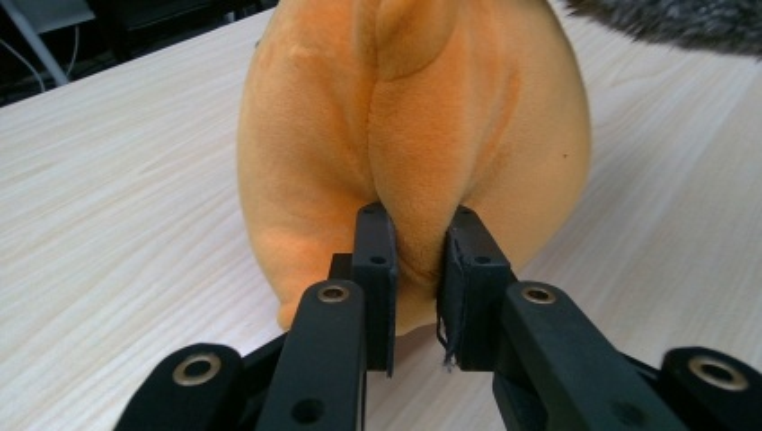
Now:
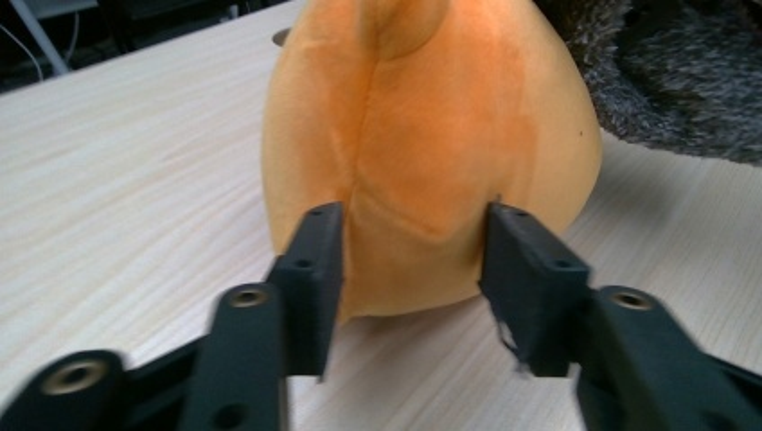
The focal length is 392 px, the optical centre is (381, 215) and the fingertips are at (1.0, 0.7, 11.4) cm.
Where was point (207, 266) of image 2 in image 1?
[181, 278]
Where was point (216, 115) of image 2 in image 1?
[198, 125]
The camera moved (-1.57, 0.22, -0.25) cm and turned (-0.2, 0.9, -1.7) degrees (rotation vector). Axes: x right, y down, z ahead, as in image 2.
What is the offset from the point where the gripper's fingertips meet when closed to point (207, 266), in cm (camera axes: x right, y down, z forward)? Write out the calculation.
In image 1: (181, 278)
Lens distortion: small
Without the rotation = (181, 278) rotated by (0.2, -0.9, 1.7) degrees = (172, 271)
Disparity in x = 172 - 207 = -35 px
Pixels from centre = 172 - 381 = -209 px
Depth = (focal length * move right - pixels from centre * move ahead) / disparity = (392 * (-1.57) - (-209) * (-0.25)) / (-35) = (-615.44 - 52.25) / (-35) = -667.69 / (-35) = 19.1 cm
Right of the camera = (x - centre x) * depth / focal length = (207 - 381) * 19.1 / 392 = -8.5 cm
Down from the camera = (y - centre y) * depth / focal length = (266 - 215) * 19.1 / 392 = 2.5 cm
From the fingertips = (right, down, depth) - fingertips = (-8.5, 2.5, 19.1) - (1.0, 0.7, 11.4) = (-9.5, 1.8, 7.7) cm
Would closing now pinch that exact spot? no
